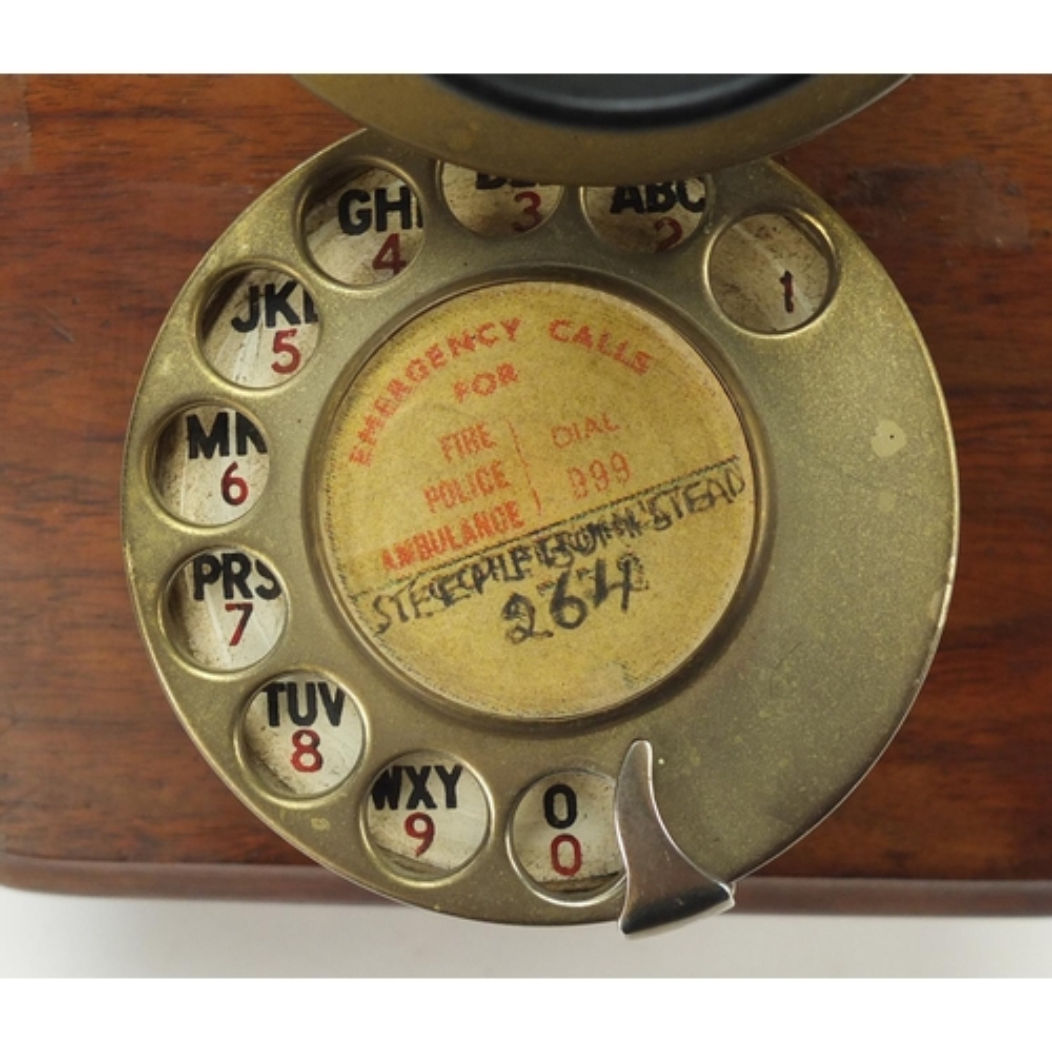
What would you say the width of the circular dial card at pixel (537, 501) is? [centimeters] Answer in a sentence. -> Width-wise, the circular dial card at pixel (537, 501) comes in at 4.0 cm.
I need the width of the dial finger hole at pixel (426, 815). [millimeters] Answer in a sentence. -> The real-world width of the dial finger hole at pixel (426, 815) is close to 12 mm.
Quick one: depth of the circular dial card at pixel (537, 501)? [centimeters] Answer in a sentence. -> Relative to the camera, the circular dial card at pixel (537, 501) sits at a depth of 18.4 cm.
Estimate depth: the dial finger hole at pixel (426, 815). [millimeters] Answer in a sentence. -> From where the picture was taken, the dial finger hole at pixel (426, 815) is about 192 mm away.
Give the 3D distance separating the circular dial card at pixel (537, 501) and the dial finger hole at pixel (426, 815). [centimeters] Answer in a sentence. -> In the real scene, the circular dial card at pixel (537, 501) and the dial finger hole at pixel (426, 815) are separated by 3.3 cm, point to point.
